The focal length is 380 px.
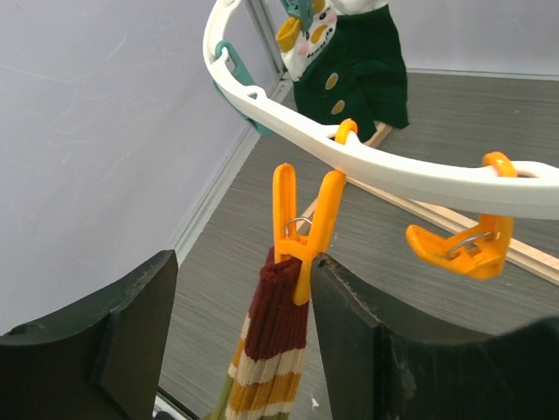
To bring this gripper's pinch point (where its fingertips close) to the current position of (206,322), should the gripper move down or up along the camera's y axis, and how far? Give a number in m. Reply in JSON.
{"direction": "down", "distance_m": 0.163}

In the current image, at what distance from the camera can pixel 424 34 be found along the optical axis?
685 millimetres

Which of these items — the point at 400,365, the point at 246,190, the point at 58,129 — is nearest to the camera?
the point at 400,365

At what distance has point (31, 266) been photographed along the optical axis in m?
0.54

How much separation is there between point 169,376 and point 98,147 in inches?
14.93

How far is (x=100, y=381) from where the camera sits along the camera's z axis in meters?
0.07

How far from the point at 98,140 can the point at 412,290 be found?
0.52 metres

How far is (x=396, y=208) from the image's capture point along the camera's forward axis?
23.77 inches

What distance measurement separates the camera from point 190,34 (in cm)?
67.1

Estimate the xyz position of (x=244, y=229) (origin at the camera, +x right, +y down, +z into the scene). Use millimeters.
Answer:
(-63, 35, 676)

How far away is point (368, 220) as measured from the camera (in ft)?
2.00

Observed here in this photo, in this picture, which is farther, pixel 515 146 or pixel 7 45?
pixel 515 146

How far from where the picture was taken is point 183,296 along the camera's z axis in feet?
2.11

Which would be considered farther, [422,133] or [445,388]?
[422,133]

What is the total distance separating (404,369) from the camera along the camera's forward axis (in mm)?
63

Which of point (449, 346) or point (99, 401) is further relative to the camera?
point (99, 401)

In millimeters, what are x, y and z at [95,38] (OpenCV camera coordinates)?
(-270, -252, 533)

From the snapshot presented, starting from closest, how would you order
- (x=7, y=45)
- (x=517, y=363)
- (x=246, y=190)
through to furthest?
1. (x=517, y=363)
2. (x=7, y=45)
3. (x=246, y=190)

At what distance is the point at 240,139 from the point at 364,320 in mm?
780

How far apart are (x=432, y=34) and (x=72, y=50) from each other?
0.59m

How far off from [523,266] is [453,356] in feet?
1.75

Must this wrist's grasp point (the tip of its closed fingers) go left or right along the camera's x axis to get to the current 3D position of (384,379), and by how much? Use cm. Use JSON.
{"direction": "right", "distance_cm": 3.5}

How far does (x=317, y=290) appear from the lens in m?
0.14

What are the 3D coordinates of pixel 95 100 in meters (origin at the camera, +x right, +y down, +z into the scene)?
(-0.282, -0.168, 0.556)

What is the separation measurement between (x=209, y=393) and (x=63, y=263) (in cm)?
30.8

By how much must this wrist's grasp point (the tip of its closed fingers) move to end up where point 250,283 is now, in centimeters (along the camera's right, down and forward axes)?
(-3.3, 10.0, 46.9)

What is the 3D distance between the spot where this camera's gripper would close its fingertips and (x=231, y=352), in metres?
0.46
